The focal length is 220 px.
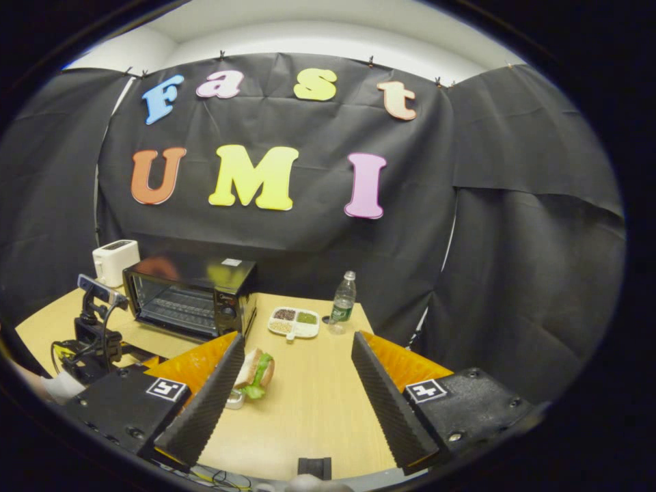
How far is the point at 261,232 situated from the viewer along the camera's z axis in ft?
2.736

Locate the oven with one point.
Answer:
[190,294]

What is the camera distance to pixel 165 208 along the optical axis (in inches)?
29.54

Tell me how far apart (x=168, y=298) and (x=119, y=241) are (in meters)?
0.516

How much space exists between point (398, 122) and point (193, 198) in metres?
0.980

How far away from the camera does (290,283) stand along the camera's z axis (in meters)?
0.880

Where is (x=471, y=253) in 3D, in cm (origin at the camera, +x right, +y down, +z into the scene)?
(61.0, 3.2, 77.2)

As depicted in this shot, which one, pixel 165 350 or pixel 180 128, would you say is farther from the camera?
pixel 180 128

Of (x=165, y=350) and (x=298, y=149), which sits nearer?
(x=165, y=350)

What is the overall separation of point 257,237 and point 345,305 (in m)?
0.460

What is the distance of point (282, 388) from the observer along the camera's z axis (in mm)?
368

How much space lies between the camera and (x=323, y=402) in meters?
0.341

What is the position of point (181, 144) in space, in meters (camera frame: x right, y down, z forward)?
(-0.622, -0.521, 0.701)

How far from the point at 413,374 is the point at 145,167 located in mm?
1165

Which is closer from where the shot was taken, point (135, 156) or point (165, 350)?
point (165, 350)

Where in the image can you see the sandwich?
[255,372]

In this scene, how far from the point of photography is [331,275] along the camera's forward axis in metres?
0.893

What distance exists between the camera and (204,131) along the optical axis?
711mm

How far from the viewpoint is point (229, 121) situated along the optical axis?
0.721 m
